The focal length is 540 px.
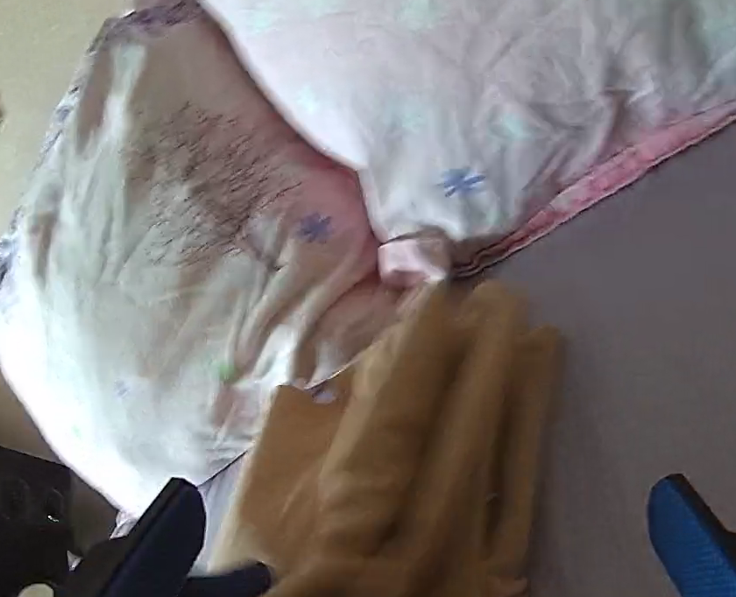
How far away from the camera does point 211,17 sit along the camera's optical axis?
35.0 centimetres

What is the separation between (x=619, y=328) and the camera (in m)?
0.212

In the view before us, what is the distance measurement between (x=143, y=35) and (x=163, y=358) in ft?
0.860

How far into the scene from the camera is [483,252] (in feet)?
1.176

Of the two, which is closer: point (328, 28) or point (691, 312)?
point (691, 312)

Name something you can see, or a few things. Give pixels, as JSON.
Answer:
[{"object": "tan garment", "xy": [396, 534]}]

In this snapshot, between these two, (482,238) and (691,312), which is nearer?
(691,312)

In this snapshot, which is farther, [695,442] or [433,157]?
[433,157]

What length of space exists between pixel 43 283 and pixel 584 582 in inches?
19.59

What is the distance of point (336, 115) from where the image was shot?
1.024 ft

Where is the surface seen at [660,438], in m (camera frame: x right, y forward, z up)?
(0.101, 0.163, -0.048)

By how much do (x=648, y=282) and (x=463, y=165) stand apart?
0.418 ft

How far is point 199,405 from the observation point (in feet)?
1.480

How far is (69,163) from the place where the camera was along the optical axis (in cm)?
39.0

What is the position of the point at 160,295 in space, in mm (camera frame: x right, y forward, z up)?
(-166, 412, 4)

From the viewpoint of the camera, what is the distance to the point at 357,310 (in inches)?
15.75

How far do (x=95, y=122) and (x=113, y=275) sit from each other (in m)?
0.127

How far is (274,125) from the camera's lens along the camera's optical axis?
1.220 feet
